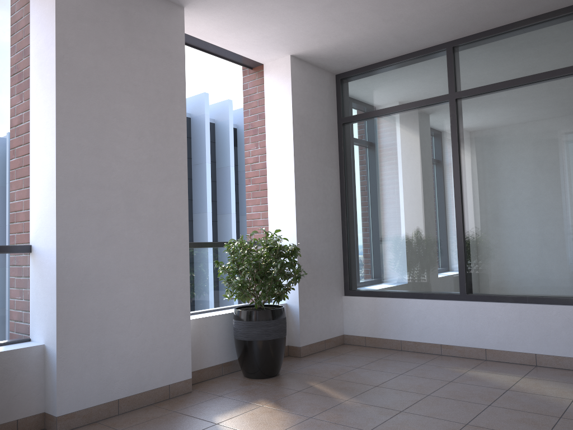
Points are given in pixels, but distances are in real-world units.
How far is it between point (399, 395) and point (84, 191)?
97.3 inches

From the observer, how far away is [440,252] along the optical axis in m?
4.66

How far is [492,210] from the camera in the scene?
437 cm

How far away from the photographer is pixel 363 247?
17.0 ft

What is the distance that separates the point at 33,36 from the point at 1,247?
137 centimetres

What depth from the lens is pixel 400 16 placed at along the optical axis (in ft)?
13.4

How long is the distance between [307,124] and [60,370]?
10.3 ft

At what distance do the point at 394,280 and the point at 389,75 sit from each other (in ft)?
6.81

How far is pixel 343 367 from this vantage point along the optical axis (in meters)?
4.22

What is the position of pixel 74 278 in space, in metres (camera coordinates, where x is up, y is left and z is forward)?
(-0.39, 1.28, 3.01)

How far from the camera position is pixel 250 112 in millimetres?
5148

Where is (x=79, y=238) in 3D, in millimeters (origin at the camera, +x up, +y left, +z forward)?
(-146, 1274, 3048)

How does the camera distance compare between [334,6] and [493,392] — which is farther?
[334,6]

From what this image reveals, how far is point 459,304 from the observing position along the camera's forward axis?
4.46m

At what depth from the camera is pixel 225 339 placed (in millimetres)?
4128

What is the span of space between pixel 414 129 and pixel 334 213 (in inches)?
46.2

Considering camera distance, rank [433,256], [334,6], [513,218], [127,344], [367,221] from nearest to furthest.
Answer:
[127,344], [334,6], [513,218], [433,256], [367,221]

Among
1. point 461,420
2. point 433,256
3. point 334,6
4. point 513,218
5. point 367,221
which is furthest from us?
point 367,221

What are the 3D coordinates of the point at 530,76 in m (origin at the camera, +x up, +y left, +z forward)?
(1.16, -2.05, 4.18)

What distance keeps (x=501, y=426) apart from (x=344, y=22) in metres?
3.20

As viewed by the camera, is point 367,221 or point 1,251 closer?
point 1,251

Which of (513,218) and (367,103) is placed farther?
(367,103)

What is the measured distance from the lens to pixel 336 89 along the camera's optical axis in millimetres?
5421
